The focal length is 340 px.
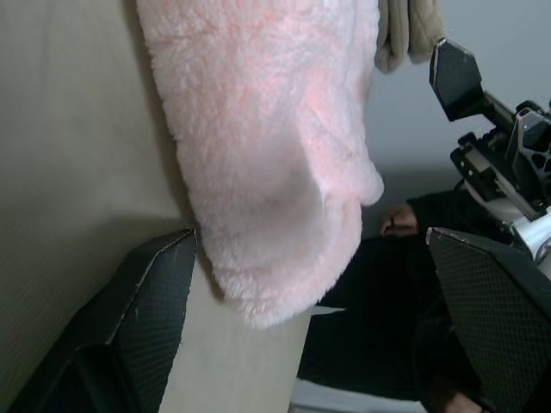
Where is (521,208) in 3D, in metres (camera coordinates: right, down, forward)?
(0.155, 0.000, 0.211)

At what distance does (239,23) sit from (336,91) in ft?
0.134

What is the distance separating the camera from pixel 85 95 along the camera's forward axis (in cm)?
6.9

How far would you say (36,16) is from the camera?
0.062 m

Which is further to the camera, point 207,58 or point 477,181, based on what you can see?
point 477,181

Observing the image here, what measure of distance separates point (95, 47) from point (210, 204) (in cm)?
4.3

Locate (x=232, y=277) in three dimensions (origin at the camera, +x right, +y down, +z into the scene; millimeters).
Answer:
(-12, 20, 100)

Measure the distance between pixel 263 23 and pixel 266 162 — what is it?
0.031 m

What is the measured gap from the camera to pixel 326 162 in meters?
0.106

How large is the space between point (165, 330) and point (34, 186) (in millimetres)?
40

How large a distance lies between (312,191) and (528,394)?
2.52 inches

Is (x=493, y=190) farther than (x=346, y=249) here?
Yes

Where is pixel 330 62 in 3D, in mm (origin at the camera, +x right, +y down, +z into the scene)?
(15, -40, 94)

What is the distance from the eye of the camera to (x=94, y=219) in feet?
0.235

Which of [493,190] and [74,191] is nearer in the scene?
[74,191]

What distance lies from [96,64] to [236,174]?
0.038 meters

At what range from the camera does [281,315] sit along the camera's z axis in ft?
0.353

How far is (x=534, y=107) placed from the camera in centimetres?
19.9

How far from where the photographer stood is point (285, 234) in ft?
0.317

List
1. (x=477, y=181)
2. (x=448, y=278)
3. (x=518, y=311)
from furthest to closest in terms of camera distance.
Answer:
1. (x=477, y=181)
2. (x=448, y=278)
3. (x=518, y=311)

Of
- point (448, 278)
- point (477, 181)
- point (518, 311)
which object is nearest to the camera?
point (518, 311)

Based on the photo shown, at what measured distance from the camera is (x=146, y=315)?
67 millimetres

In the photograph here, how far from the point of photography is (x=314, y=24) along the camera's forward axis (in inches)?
3.13
